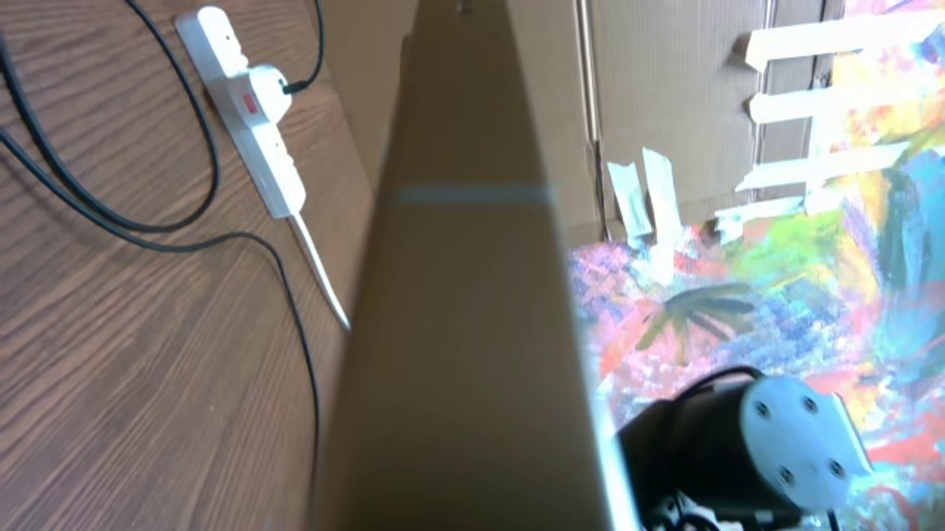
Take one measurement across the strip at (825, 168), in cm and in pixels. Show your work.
True span ≈ 32.1 cm
Opposite edges: (740, 183), (898, 157)
Apparent span = √((898 - 740)² + (183 - 157)²) = 160 px
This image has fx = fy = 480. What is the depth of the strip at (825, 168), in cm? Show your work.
Depth = focal length × true span / apparent span = 480 × 32.1 / 160 = 96.3 cm
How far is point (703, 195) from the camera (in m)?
0.991
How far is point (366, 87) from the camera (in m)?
0.851
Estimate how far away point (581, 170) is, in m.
0.947
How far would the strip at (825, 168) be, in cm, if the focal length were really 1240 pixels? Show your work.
Depth = focal length × true span / apparent span = 1240 × 32.1 / 160 = 248.8 cm
